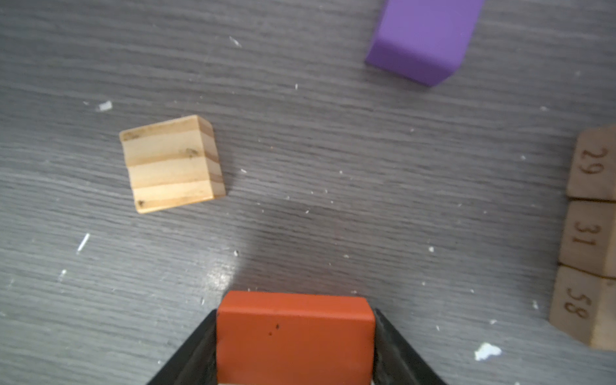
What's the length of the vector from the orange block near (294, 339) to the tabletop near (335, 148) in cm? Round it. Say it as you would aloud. seven centimetres
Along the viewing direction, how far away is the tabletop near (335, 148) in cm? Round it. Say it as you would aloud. nine centimetres
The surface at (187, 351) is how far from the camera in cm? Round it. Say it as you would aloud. seven centimetres
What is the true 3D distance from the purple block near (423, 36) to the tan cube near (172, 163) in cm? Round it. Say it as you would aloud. ten centimetres
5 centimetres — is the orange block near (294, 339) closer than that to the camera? no
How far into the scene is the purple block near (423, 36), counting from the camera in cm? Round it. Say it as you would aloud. eight centimetres
